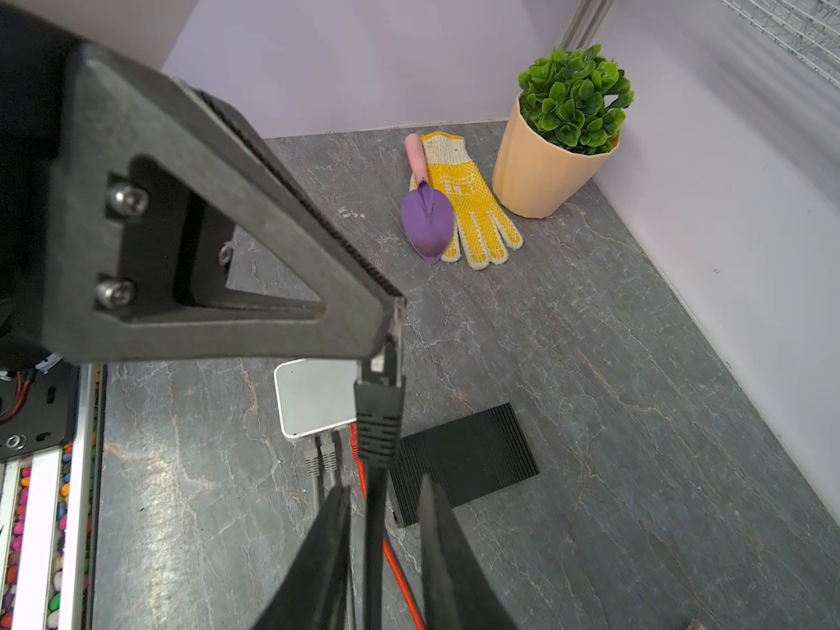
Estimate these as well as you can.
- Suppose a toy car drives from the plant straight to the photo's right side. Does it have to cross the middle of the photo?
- No.
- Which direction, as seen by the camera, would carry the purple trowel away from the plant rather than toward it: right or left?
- Left.
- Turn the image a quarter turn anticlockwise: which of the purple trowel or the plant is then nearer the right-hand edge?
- The purple trowel.
